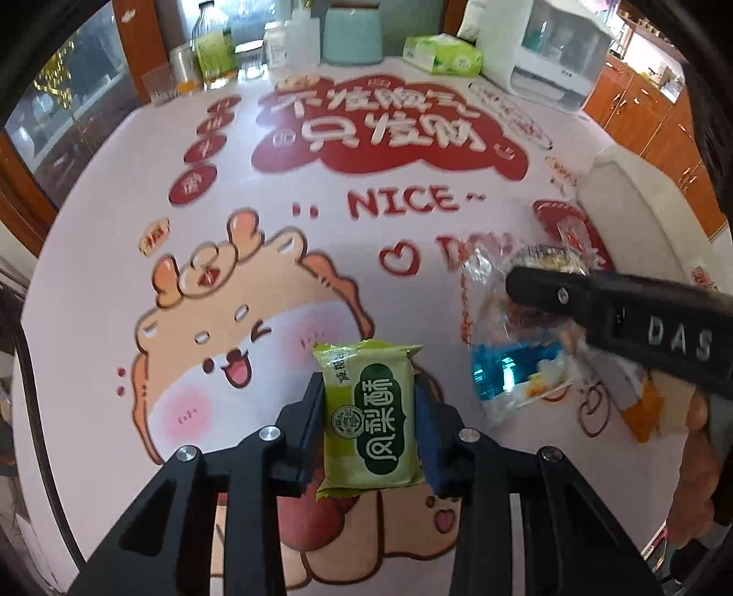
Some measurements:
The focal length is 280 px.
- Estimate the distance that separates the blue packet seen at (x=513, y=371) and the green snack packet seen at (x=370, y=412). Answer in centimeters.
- Roughly 9.2 cm.
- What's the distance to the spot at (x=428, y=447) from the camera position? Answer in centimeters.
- Roughly 8.2 cm.
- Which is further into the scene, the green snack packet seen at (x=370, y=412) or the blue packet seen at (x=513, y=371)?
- The blue packet.
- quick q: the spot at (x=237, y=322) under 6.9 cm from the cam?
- No.
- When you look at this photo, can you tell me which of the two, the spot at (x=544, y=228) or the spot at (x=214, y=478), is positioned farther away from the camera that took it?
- The spot at (x=544, y=228).
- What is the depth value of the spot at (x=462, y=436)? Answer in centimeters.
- Roughly 7.7 cm.
